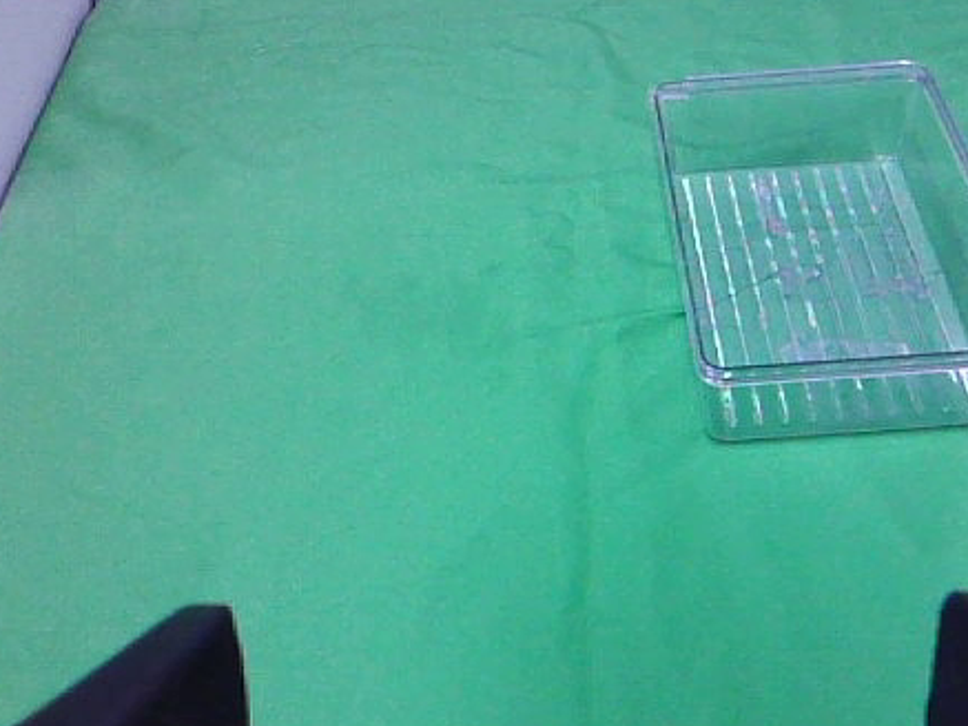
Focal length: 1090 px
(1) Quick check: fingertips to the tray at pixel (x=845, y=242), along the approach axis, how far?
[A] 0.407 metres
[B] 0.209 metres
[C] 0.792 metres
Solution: [A] 0.407 metres
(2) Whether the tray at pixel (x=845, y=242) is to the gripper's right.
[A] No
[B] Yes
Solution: [B] Yes
